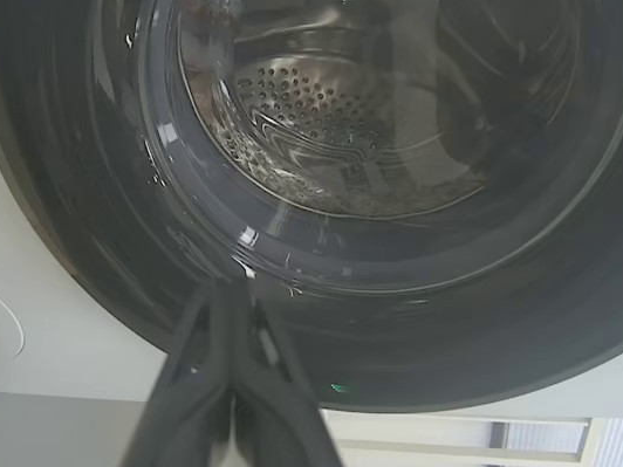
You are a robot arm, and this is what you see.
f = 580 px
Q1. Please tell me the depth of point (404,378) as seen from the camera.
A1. 420 millimeters

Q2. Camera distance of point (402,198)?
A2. 409 millimeters

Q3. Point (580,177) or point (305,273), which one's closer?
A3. Point (580,177)

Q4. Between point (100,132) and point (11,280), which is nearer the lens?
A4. Point (100,132)

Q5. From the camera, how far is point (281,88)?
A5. 372 millimeters

